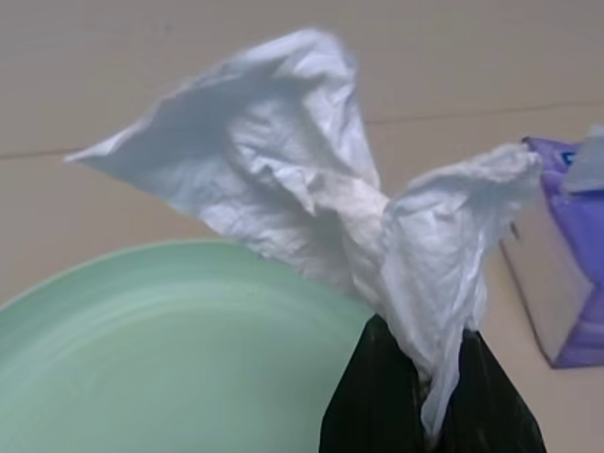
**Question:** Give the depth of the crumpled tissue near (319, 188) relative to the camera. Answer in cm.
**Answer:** Roughly 8.9 cm.

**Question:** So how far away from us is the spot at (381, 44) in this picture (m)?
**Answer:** Around 0.471 m.

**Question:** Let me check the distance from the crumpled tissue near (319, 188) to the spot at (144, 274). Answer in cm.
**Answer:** It's about 20.3 cm.

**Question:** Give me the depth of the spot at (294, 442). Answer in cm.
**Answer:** That's 21.8 cm.

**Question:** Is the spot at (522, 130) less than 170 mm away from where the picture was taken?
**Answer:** nope

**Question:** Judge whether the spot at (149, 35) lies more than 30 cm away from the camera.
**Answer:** yep

